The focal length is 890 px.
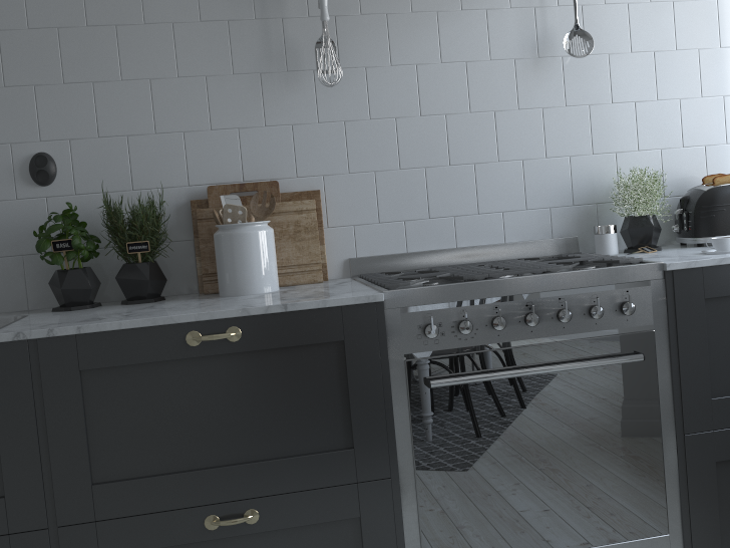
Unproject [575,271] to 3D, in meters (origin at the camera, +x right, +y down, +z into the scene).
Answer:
(0.56, -0.01, 2.34)

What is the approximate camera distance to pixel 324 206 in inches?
112

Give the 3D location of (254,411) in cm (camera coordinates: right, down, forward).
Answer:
(-27, 34, 224)

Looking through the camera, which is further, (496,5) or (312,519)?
(496,5)

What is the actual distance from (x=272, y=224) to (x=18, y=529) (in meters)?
1.09

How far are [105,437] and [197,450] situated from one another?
0.72 ft

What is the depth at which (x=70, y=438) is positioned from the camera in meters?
2.17

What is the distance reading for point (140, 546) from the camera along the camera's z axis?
221 cm

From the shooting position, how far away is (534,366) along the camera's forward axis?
234 centimetres

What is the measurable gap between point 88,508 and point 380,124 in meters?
1.43

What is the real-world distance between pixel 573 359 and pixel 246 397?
2.83ft

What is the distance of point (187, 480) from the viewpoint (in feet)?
7.26

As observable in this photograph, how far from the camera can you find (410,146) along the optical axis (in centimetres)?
287

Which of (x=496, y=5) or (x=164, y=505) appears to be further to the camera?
(x=496, y=5)

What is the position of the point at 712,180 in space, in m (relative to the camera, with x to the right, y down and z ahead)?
(1.14, -0.31, 2.87)

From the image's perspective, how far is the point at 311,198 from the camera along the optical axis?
2805 mm

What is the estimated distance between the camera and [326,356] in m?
2.26

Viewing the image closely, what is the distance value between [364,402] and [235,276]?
56 centimetres

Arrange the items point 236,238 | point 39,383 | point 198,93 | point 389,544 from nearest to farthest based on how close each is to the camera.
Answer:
point 39,383, point 389,544, point 236,238, point 198,93

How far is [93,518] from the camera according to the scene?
2.19m

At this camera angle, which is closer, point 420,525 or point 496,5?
point 420,525

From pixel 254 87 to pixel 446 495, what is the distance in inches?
53.8

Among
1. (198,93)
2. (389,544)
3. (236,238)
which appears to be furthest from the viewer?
(198,93)
